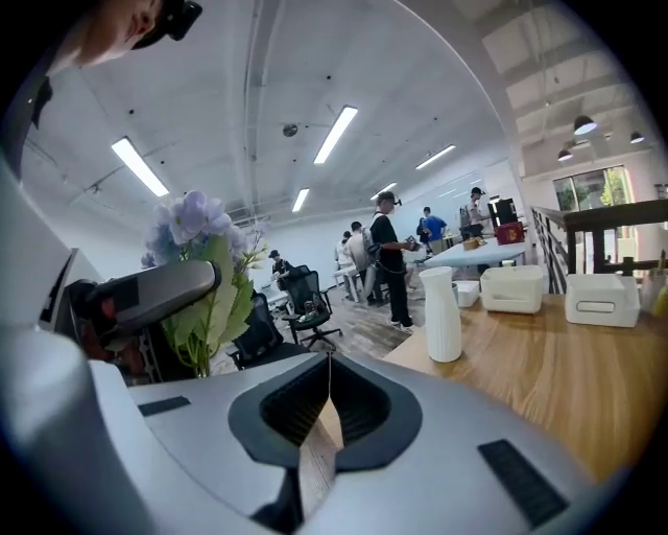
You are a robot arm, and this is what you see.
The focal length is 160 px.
<question>The vase: less than 70cm from camera? Answer yes or no.</question>
<answer>yes</answer>
<question>Point to the flowers, then give the depth in centimeters.</question>
<answer>(221, 305), 11cm</answer>
<question>Estimate the distance from the camera to the spot at pixel (316, 303). No need to be exact.</question>
<answer>211cm</answer>
